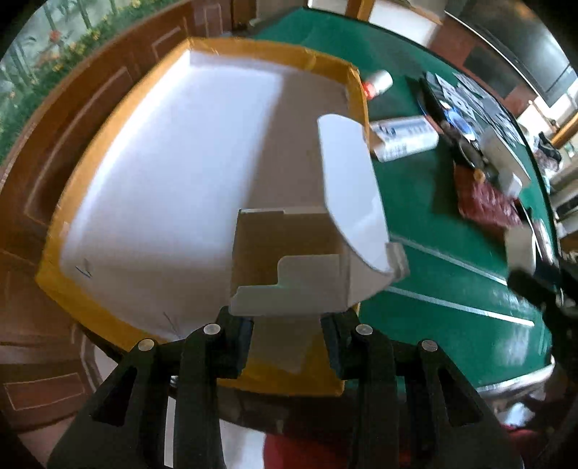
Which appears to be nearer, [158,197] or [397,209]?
[158,197]

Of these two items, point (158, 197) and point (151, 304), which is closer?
point (151, 304)

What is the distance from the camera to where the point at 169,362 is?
0.063 meters

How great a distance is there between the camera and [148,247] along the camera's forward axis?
14.1cm

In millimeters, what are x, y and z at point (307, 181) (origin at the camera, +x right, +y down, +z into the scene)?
(16, -44, 172)

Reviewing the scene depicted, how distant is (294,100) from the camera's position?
203 mm

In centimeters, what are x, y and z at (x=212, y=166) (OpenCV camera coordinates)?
(-6.0, -5.6, 16.7)

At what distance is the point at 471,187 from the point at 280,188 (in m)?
0.211

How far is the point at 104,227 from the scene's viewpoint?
13.8cm

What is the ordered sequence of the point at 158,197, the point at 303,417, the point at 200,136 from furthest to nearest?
the point at 200,136, the point at 158,197, the point at 303,417

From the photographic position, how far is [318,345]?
0.132 metres

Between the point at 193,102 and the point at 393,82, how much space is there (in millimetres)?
294

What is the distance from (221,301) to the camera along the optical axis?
137mm

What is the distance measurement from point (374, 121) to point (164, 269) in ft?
0.843

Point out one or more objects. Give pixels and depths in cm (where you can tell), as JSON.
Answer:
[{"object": "small open cardboard box", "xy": [307, 260]}, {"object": "shallow tray", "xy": [347, 87], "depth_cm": 21.9}]

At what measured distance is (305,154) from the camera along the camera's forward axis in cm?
18.0

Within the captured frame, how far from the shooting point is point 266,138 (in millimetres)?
182

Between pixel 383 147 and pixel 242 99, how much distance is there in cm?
14.9
